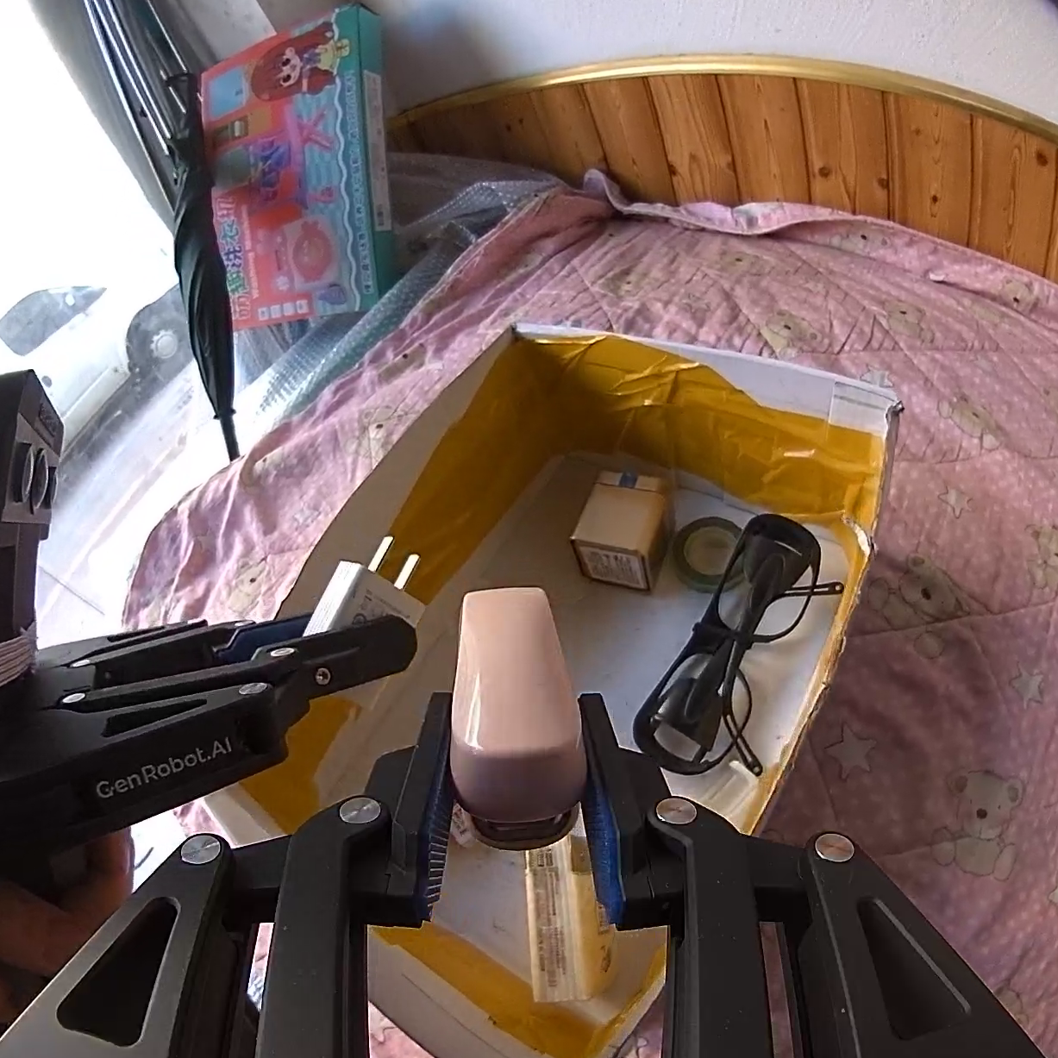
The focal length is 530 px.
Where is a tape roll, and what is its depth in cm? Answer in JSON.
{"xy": [708, 548], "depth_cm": 30.1}
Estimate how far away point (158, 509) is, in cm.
58.2
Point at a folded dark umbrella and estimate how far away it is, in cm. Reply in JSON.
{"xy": [203, 259], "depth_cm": 52.4}
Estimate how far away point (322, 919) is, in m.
0.05
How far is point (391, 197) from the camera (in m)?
0.59
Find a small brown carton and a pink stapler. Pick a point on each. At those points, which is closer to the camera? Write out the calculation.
Small brown carton: pixel (622, 531), depth ≈ 28.0 cm
Pink stapler: pixel (510, 673), depth ≈ 10.1 cm
Depths: 10.1 < 28.0
Answer: pink stapler
